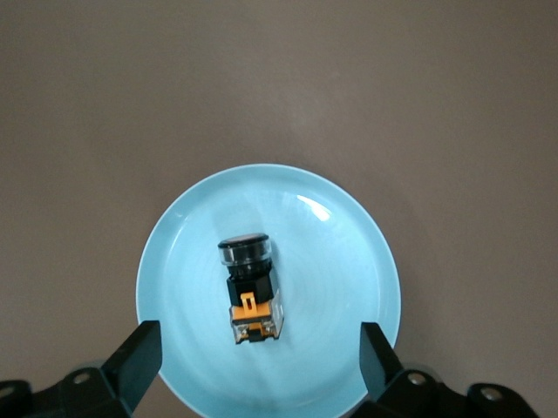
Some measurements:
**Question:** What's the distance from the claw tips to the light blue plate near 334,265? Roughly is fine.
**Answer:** I'd put it at 94 mm.

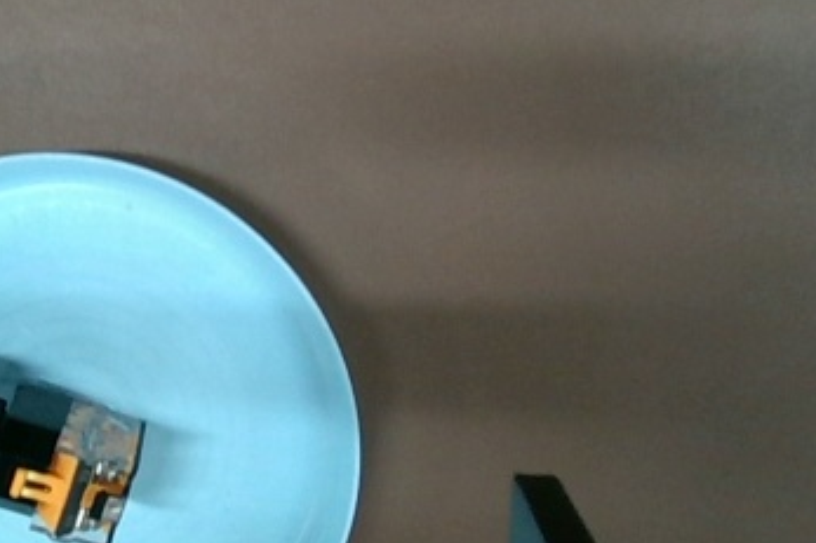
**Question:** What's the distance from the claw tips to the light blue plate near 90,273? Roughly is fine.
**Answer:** I'd put it at 142 mm.

